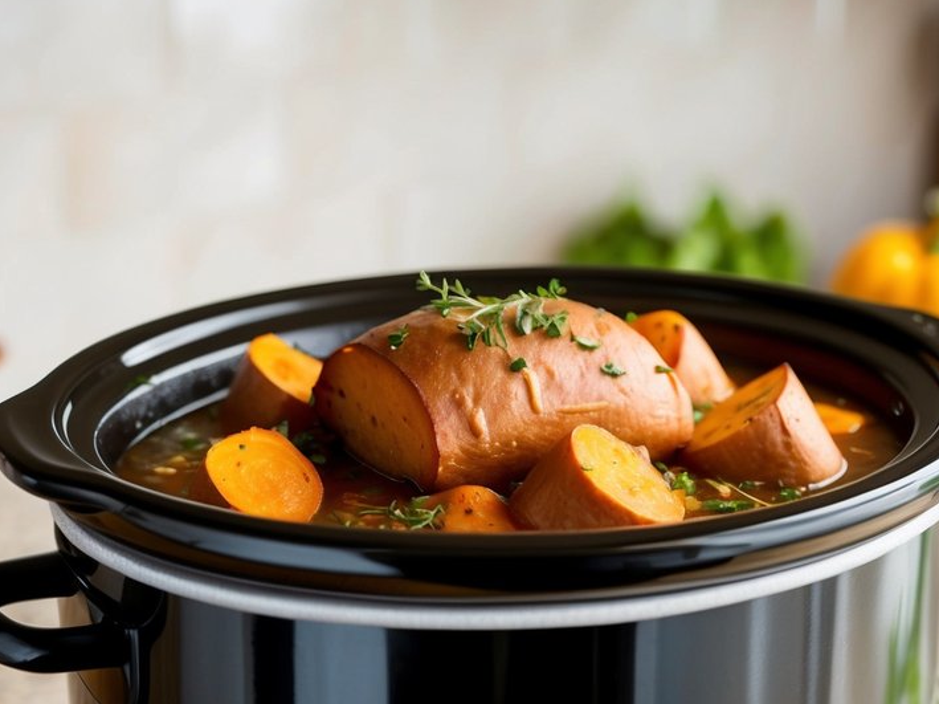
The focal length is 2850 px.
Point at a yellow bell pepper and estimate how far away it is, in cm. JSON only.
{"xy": [937, 272], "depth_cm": 167.8}
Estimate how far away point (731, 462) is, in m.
0.956
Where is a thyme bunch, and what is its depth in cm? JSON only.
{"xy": [497, 310], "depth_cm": 94.7}
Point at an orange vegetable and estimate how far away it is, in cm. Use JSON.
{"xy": [495, 397], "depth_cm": 93.0}
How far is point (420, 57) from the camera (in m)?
1.642
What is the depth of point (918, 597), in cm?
93.8
